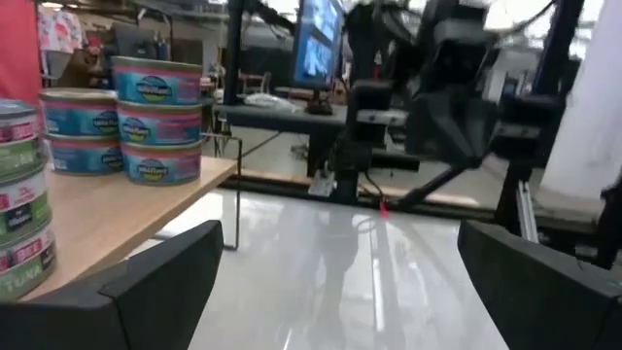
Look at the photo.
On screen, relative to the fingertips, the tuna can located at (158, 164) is higher.
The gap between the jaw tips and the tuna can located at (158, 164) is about 27.2 centimeters.
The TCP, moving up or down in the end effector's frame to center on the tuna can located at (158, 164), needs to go 4.1 centimeters down.
